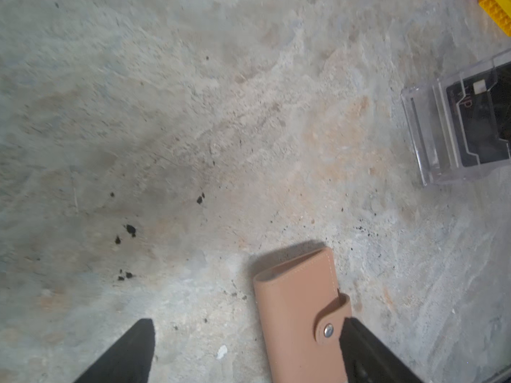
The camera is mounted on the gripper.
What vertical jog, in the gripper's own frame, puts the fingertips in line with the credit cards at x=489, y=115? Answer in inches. 1.6 inches up
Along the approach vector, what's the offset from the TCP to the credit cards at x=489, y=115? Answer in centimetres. around 18.9 centimetres
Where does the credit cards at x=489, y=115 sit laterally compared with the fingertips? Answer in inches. 9.7 inches right
